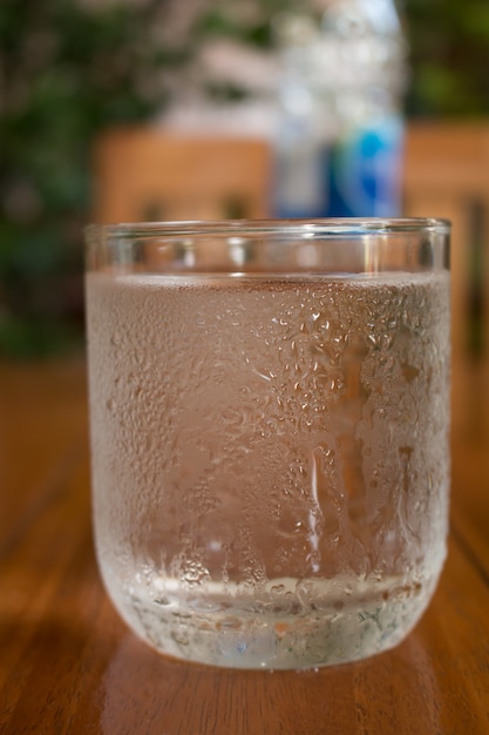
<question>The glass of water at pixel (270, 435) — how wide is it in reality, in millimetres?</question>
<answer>It measures about 74 millimetres.</answer>
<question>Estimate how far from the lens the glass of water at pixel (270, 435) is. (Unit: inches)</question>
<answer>Somewhere near 11.9 inches.</answer>
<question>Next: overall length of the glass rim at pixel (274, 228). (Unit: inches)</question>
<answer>About 3.0 inches.</answer>
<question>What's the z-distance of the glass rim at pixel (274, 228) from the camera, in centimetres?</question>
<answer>It's about 30.0 centimetres away.</answer>
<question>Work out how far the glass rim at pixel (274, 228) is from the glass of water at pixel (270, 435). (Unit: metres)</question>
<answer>Somewhere around 0.043 metres.</answer>
